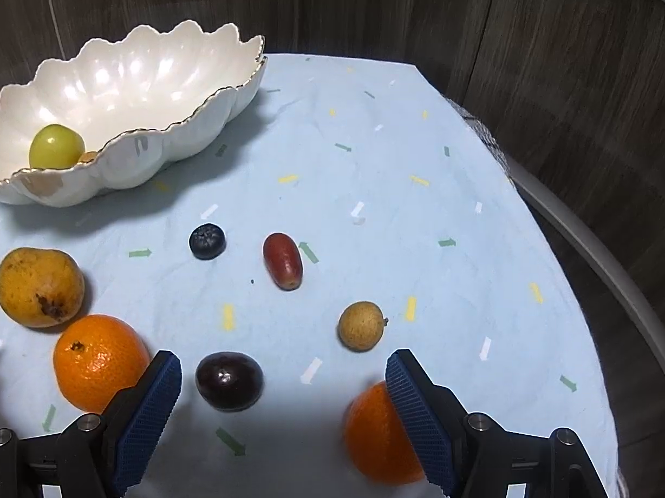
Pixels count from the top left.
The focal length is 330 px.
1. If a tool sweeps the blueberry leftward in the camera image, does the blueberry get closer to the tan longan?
no
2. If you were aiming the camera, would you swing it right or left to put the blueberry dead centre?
left
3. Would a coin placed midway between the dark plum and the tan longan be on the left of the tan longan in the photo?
yes
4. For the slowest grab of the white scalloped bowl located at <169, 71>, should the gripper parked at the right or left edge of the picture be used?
right
